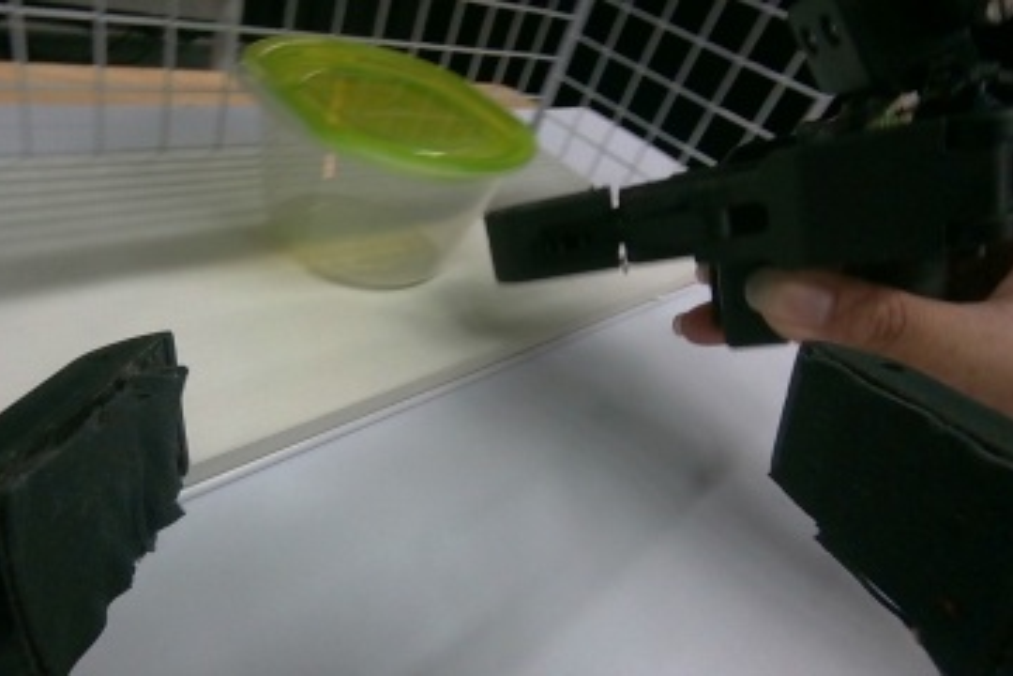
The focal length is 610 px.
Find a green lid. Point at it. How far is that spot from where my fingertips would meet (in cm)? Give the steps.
Where the fingertips would meet: at (474, 379), depth ≈ 11.4 cm
Green lid: at (386, 108), depth ≈ 24.9 cm
Ahead = object depth − fingertip depth = 24.9 − 11.4 = 13.5 cm
Right of the fingertips ≈ -2.4 cm
Down from the fingertips ≈ -10.1 cm
Distance = √(ahead² + right² + down²) = √(13.5² + (-2.4)² + (-10.1)²) = 17.0 cm
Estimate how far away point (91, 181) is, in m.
0.231
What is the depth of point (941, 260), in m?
0.159
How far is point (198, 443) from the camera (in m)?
0.161
